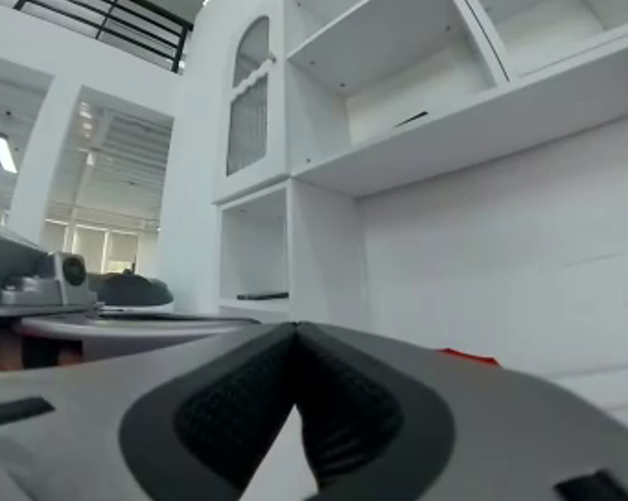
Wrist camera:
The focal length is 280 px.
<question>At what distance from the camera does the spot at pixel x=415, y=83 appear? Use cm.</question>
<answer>56.8 centimetres.</answer>
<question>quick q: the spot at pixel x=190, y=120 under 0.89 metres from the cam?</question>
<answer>Nope.</answer>
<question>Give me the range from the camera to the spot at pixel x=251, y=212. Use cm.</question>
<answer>70.6 centimetres.</answer>
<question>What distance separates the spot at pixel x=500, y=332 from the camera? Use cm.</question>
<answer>47.6 centimetres.</answer>
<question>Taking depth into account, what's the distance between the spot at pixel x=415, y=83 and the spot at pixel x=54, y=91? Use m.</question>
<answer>2.164 metres.</answer>
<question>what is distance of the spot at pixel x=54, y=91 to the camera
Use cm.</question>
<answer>120.6 centimetres.</answer>
